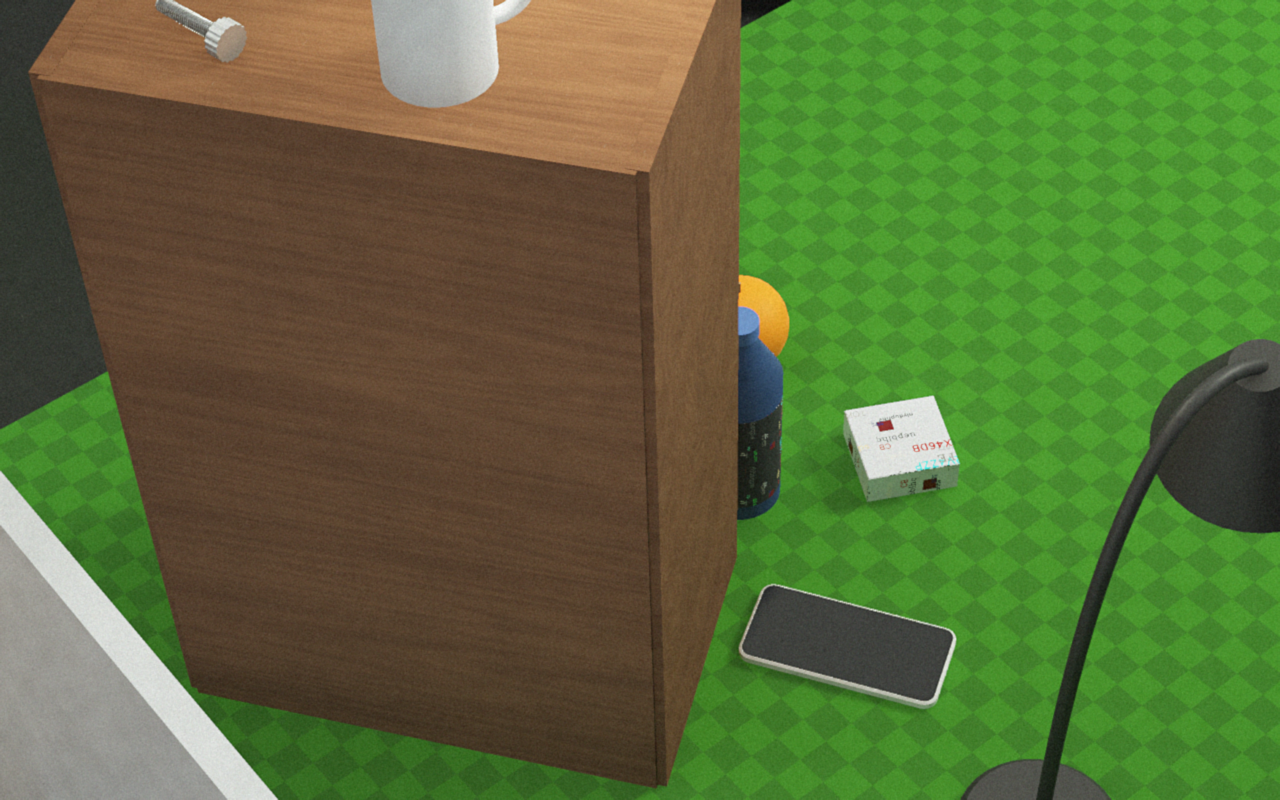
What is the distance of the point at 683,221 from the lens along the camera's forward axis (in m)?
1.49

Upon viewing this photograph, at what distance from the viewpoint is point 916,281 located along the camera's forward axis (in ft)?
7.07

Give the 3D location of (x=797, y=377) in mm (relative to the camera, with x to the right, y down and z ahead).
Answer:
(132, -19, 2082)

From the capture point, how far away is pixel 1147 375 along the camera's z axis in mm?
2074

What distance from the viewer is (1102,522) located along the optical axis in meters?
1.97

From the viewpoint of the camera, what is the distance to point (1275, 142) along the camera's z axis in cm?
226.5

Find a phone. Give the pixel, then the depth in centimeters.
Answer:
[848, 646], 188.1 centimeters

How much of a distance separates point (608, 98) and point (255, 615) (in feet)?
1.82

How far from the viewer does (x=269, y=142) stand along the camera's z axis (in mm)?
1424

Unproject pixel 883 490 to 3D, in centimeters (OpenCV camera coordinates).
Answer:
(19.4, 7.2, 198.1)

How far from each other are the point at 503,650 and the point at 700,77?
47.0 cm

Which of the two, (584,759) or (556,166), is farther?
(584,759)

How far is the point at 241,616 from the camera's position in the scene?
1.79 meters

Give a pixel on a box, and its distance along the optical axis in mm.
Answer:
(900, 448), 1987 mm

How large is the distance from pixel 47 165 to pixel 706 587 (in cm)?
186.7

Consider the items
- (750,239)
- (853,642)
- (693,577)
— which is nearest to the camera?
(693,577)

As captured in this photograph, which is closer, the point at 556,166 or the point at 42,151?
the point at 556,166

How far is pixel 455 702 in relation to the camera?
1.79 metres

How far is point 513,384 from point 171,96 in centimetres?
27.1
